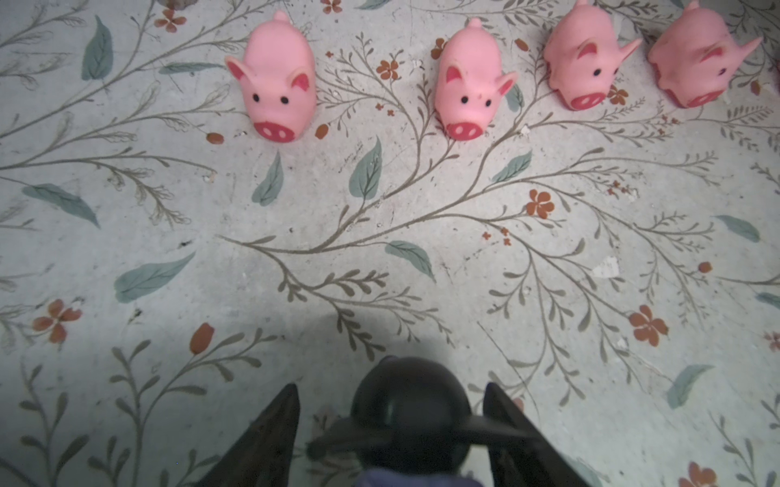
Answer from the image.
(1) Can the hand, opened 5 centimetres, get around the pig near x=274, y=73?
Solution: yes
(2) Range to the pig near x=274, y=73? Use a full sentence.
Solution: The distance from the camera to the pig near x=274, y=73 is 11 centimetres.
